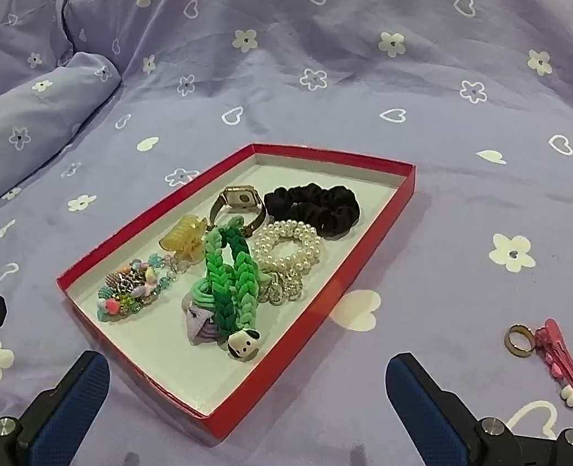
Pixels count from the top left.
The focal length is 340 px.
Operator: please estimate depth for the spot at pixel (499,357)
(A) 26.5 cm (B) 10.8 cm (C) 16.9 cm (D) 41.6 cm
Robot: C
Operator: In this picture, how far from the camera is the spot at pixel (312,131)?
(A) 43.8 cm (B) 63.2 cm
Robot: A
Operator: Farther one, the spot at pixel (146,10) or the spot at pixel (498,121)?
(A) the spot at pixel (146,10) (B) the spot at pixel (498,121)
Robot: A
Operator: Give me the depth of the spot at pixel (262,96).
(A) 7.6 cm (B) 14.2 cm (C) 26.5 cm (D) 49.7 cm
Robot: D
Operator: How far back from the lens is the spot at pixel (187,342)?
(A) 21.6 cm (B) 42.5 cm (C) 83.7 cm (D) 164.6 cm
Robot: A
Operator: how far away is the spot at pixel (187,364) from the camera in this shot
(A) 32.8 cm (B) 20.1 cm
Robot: B
